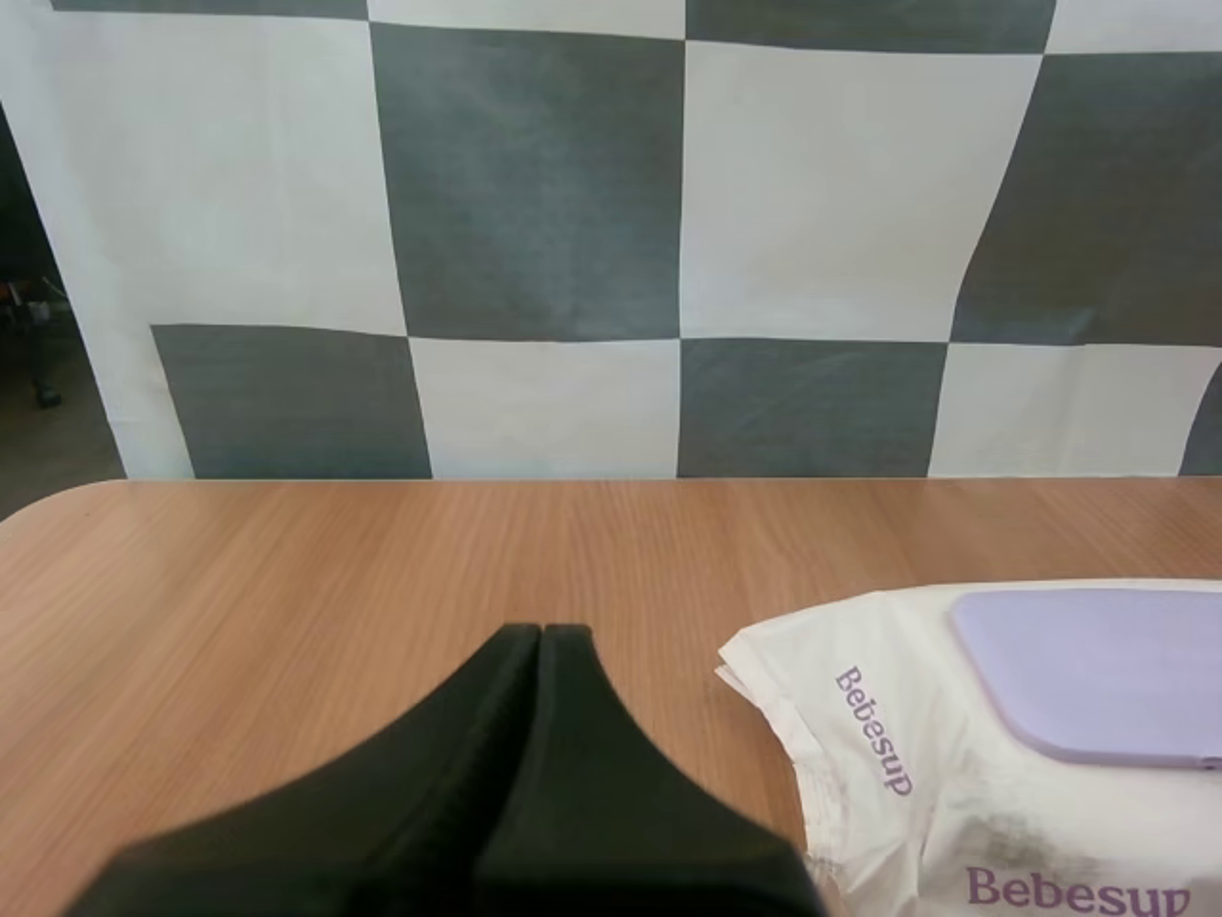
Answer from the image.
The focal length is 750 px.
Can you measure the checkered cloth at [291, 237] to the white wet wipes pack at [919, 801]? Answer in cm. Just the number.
37.8
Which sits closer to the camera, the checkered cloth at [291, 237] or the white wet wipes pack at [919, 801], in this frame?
white wet wipes pack
